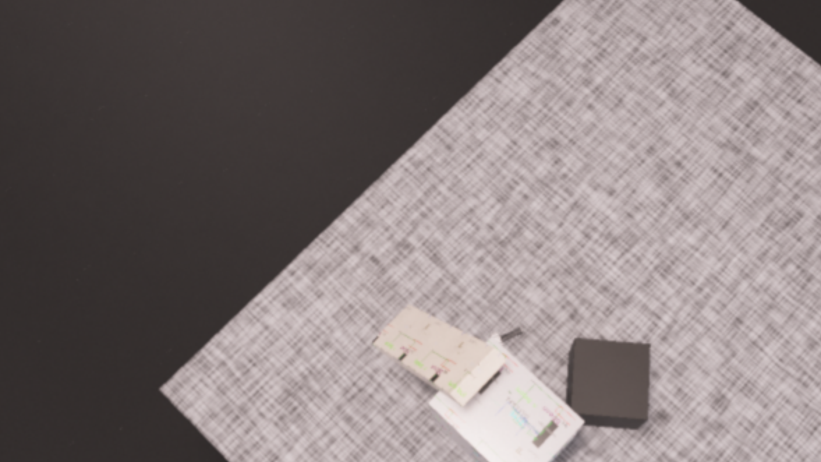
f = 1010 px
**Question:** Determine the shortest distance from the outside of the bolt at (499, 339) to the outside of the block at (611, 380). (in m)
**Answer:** 0.04

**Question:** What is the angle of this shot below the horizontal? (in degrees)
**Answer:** 71

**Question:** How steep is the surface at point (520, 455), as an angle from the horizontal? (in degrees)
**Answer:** 0

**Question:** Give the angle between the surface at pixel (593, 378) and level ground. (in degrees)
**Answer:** 0

